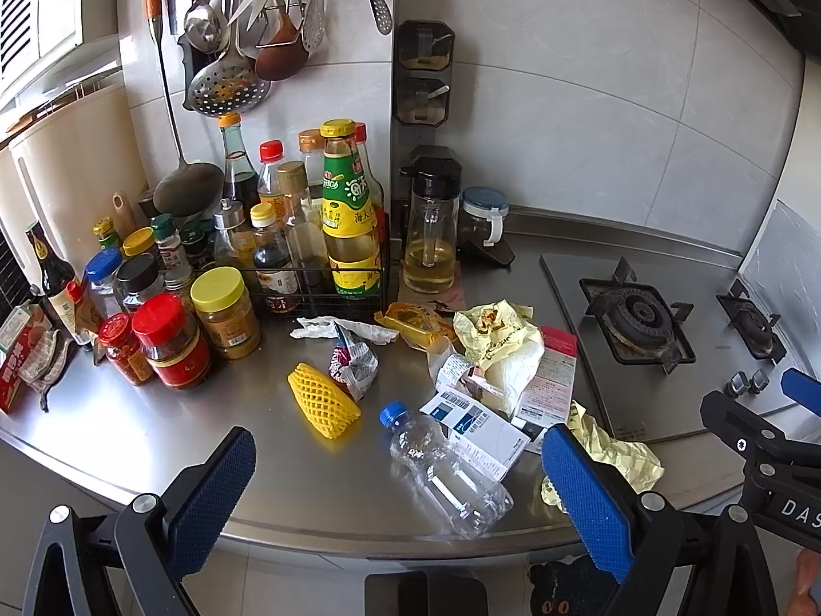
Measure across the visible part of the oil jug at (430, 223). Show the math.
True size ≈ 6.6 cm
Endpoints: (408, 223), (456, 223)
Apparent size = 456 - 408 = 48 px
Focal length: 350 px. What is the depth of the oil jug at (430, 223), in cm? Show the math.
Distance = focal length · true size / apparent size = 350 · 6.6 / 48 = 48.1 cm
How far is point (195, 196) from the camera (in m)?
0.442
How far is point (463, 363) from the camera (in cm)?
36.9
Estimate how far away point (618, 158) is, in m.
0.561
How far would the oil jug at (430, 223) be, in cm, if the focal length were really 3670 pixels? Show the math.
Distance = focal length · true size / apparent size = 3670 · 6.6 / 48 = 504.6 cm
